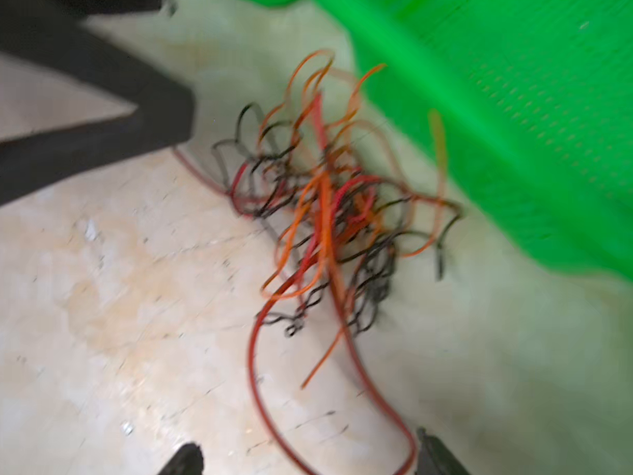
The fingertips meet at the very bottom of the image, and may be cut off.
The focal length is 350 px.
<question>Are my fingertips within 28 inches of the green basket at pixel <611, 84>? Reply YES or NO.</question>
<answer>YES</answer>
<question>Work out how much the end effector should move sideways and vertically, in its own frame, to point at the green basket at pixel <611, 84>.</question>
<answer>8.0 inches right / 3.5 inches up</answer>
